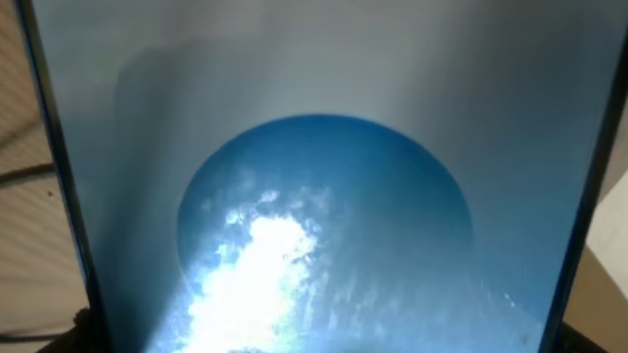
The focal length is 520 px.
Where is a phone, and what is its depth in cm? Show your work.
Position in the image: (334, 53)
Edge pixels: (58, 167), (603, 167)
Apparent span = 603 − 58 = 545 px
Actual span ≈ 7.6 cm
Depth = focal length × actual span ÷ apparent span = 520 × 7.6 ÷ 545 = 7.3 cm
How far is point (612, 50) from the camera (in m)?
0.064
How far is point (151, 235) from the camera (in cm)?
7.8
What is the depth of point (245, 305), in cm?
8.3
